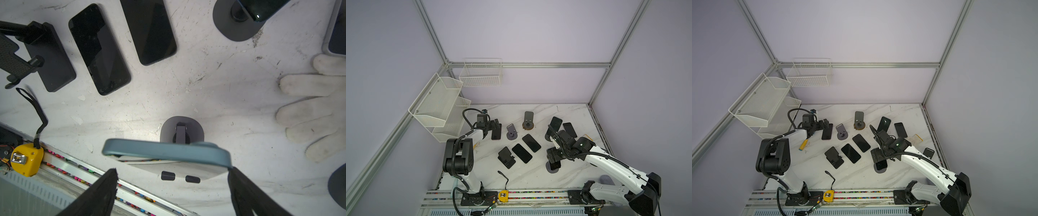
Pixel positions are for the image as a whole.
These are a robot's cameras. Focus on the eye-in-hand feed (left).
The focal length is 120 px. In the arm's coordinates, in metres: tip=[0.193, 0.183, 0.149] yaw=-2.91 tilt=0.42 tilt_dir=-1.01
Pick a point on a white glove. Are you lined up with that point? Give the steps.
White glove: at (314, 104)
Going straight down, the gripper lands at: (181, 129)
Offset right in the picture ≈ 0.211 m
Offset up in the picture ≈ 0.046 m
Picture right, in the arm's axes = (cos(yaw), sin(yaw)) = (cos(-2.91), sin(-2.91)) = (-0.973, -0.230)
Picture up, in the arm's axes = (-sin(yaw), cos(yaw)) = (0.230, -0.973)
Move = offset right * picture right + offset up * picture up = 0.211 * (-0.973, -0.230) + 0.046 * (0.230, -0.973) = (-0.195, -0.093) m
New position = tip + move = (0.193, 0.183) + (-0.195, -0.093) = (-0.002, 0.090) m
Distance to move = sqrt((-0.195)^2 + (-0.093)^2) = 0.216 m
Lined up (within 0.02 m)? 0.216 >= 0.02, so no
